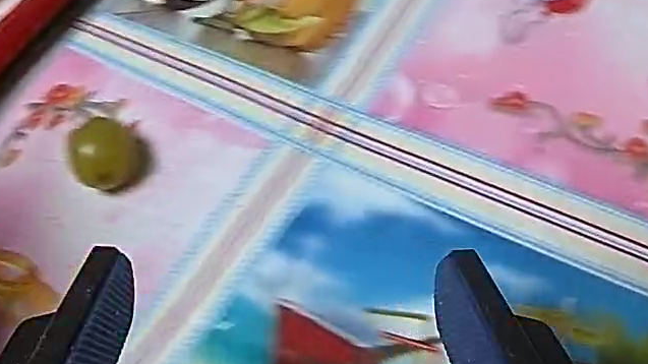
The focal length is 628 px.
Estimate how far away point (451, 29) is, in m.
0.224
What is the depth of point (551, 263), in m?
0.160
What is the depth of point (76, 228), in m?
0.210
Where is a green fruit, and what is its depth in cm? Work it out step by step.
Pixel: (107, 153)
Endpoints: (79, 182), (132, 129)
Apparent span = sqrt((132 - 79)^2 + (182 - 129)^2) = 75 px
Real span ≈ 2.6 cm
Depth = focal length * real span / apparent span = 628 * 2.6 / 75 = 21.8 cm
